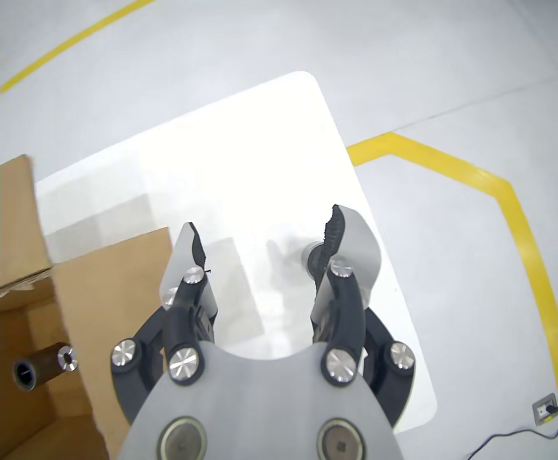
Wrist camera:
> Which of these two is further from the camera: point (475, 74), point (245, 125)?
point (475, 74)
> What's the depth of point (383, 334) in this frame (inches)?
3.0
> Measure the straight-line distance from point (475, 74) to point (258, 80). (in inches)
42.4
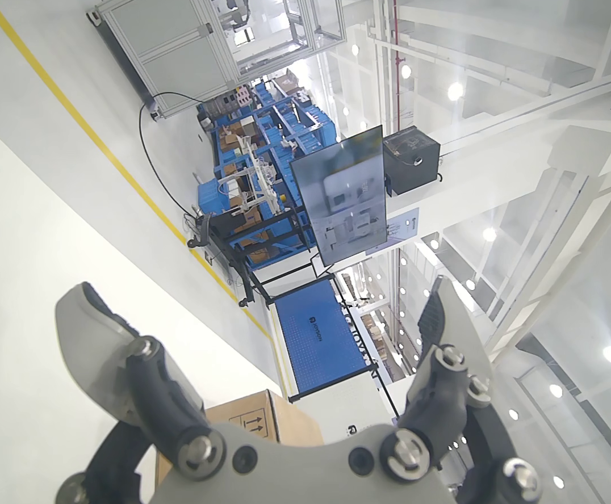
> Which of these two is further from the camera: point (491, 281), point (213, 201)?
point (491, 281)
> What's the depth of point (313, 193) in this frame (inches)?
99.8
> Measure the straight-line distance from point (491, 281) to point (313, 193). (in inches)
162.2
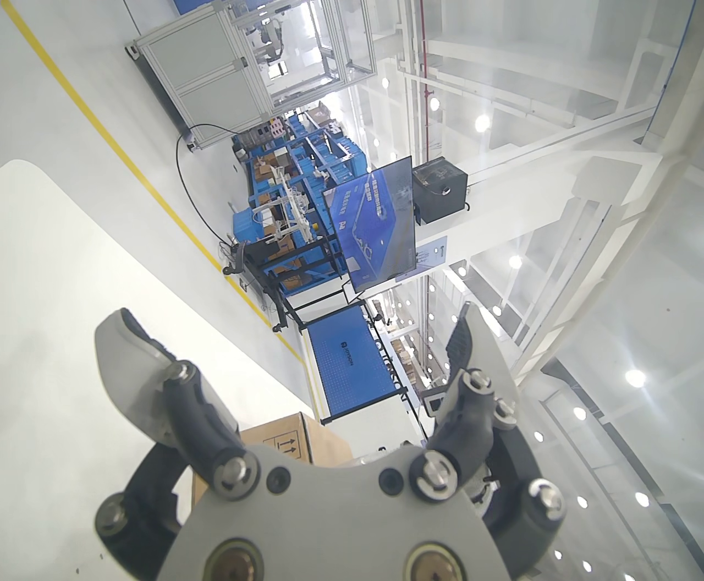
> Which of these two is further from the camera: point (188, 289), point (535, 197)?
point (535, 197)
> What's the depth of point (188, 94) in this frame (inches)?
92.1
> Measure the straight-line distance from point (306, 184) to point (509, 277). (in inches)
155.1
